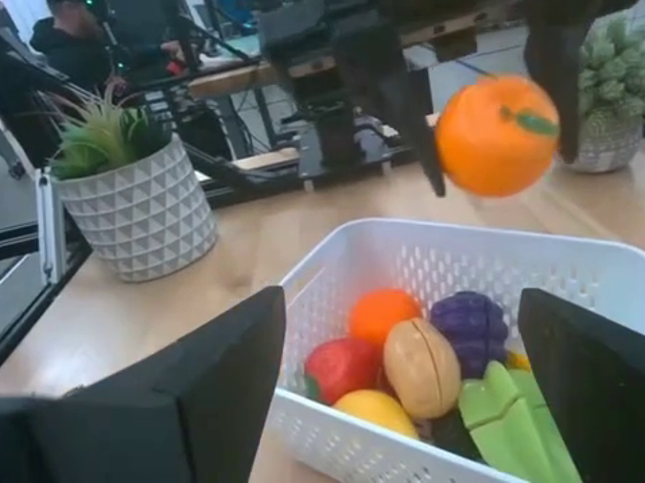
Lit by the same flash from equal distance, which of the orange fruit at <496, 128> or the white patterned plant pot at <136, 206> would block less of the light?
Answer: The orange fruit.
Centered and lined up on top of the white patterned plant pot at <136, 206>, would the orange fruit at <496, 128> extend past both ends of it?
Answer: No.
